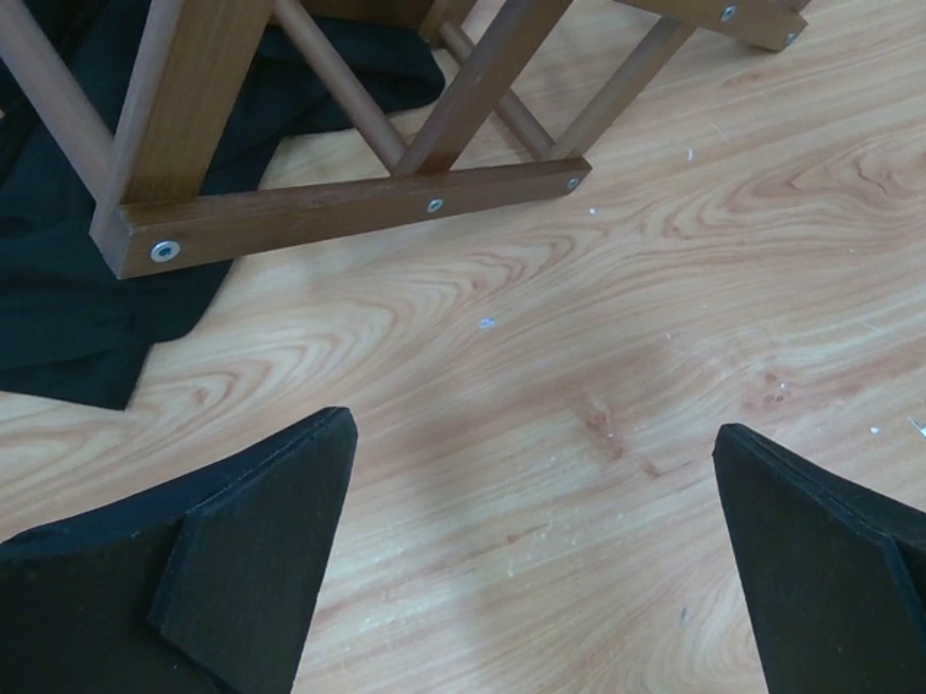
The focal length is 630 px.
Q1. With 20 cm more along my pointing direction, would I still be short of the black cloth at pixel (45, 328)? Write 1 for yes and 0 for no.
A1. 0

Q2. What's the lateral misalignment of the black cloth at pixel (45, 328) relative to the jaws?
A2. Left: 241 mm

